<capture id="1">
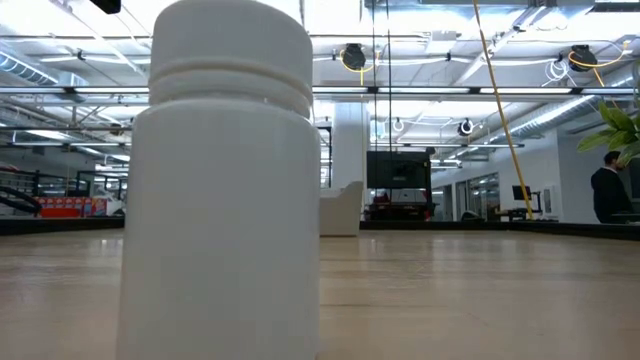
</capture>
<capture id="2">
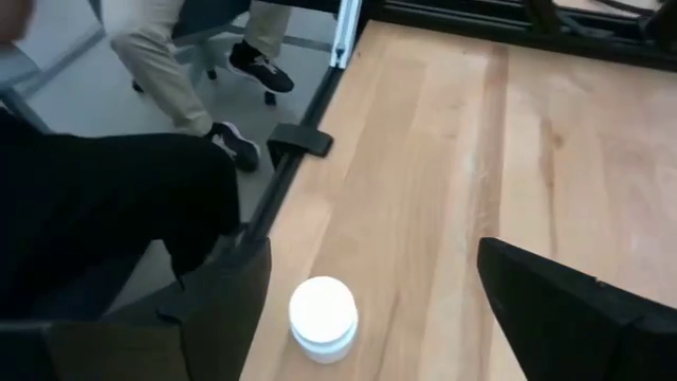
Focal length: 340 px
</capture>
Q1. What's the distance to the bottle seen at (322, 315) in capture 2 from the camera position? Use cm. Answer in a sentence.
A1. The camera sees the bottle seen at (322, 315) in capture 2 at a depth of 17.9 cm.

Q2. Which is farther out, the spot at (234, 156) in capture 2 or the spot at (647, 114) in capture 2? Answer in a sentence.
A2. Of the pair the spot at (234, 156) in capture 2 and the spot at (647, 114) in capture 2, the one farther out is the spot at (234, 156) in capture 2.

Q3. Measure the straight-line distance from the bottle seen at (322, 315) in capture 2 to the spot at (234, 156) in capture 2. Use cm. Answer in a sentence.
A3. The distance of the bottle seen at (322, 315) in capture 2 from the spot at (234, 156) in capture 2 is about 113.6 cm.

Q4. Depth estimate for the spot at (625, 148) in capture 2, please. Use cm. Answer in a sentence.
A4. The spot at (625, 148) in capture 2 is at a depth of 33.2 cm.

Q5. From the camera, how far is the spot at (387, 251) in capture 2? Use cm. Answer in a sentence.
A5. The spot at (387, 251) in capture 2 appears at a camera distance of 27.5 cm.

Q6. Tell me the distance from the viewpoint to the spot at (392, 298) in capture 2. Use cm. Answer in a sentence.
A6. From the lens, the spot at (392, 298) in capture 2 is about 25.4 cm away.

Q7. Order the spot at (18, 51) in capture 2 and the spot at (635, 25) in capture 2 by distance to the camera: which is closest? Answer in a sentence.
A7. Weighing the spot at (18, 51) in capture 2 against the spot at (635, 25) in capture 2 for camera distance, the nearer is the spot at (635, 25) in capture 2.

